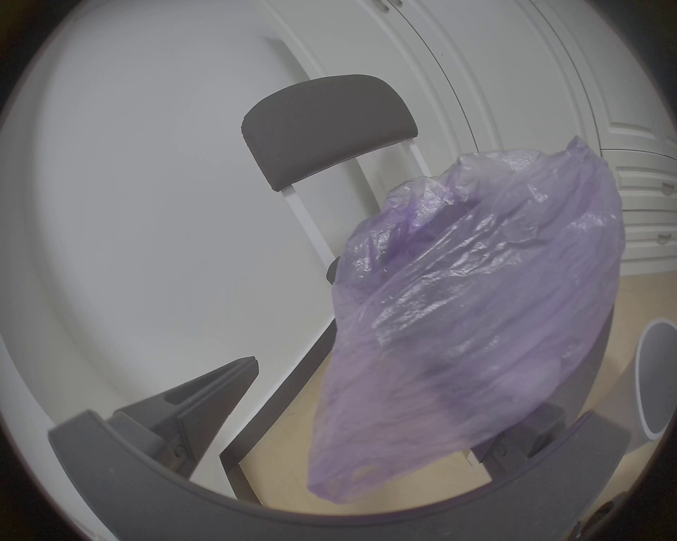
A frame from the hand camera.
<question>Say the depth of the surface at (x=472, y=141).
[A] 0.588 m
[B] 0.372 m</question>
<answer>B</answer>
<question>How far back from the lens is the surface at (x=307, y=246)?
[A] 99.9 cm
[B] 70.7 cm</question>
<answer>B</answer>
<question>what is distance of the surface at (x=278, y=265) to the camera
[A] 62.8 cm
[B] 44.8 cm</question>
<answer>A</answer>
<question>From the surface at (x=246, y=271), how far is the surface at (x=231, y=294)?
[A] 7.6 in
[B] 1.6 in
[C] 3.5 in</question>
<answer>C</answer>
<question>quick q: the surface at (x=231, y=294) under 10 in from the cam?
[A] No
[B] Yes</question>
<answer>A</answer>
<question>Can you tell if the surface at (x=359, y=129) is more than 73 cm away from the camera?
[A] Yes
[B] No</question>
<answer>B</answer>
